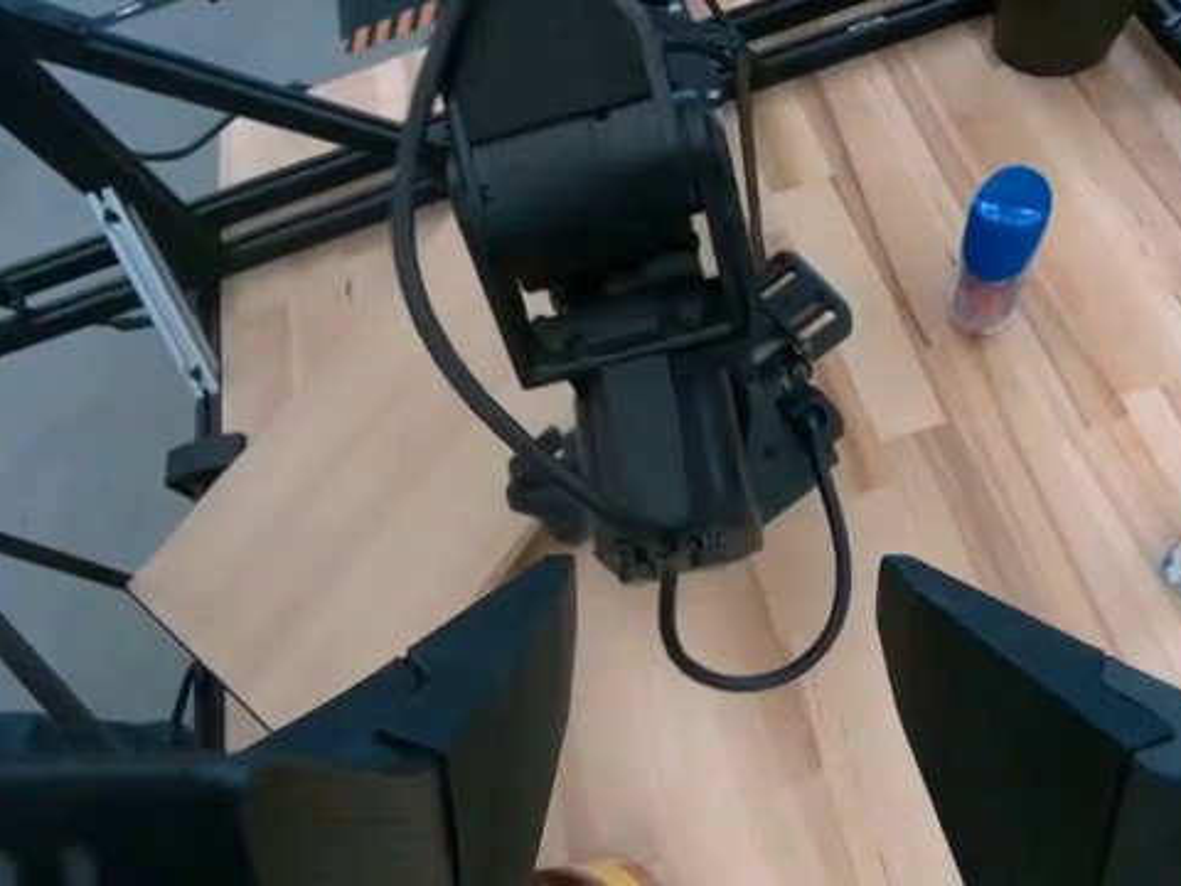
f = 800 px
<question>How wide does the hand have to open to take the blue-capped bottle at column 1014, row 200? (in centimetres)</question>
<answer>3.7 centimetres wide.</answer>
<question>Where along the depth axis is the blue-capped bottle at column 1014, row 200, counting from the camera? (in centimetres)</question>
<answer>42.3 centimetres or so.</answer>
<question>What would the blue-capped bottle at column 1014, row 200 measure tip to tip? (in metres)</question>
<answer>0.099 metres end to end.</answer>
